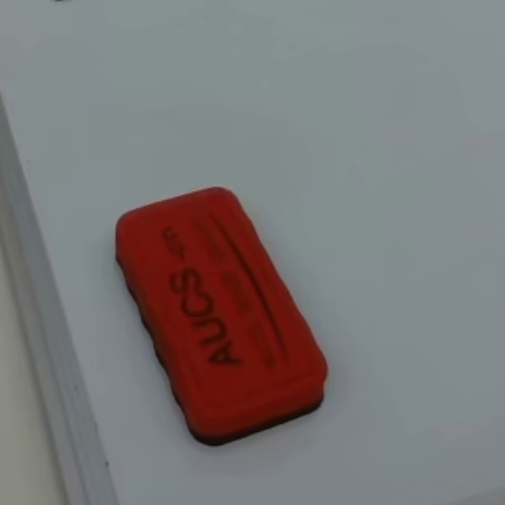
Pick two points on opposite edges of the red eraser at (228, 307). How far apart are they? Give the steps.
Physical size: about 5.7 cm
Edge pixels: (154, 339), (285, 284)
Size in the image = sqrt((285 - 154)^2 + (339 - 284)^2) = 142 px
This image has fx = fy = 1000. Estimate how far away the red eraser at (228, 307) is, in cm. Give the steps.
Distance from the camera = focal length * physical size / size in the image = 1000 * 5.7 / 142 = 40.1 cm
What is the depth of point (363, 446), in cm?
38.3
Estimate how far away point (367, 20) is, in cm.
54.8
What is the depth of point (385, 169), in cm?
47.8
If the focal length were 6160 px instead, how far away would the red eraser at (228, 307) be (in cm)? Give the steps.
Distance from the camera = focal length * physical size / size in the image = 6160 * 5.7 / 142 = 247.3 cm
